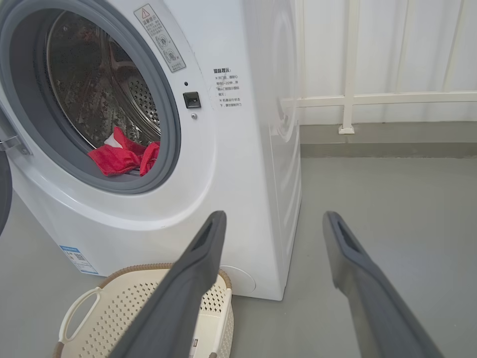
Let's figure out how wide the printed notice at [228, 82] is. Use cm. Approx. 3 centimeters.
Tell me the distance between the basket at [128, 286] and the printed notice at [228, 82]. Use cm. Approx. 46 centimeters.
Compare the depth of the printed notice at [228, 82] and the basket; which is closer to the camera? The printed notice.
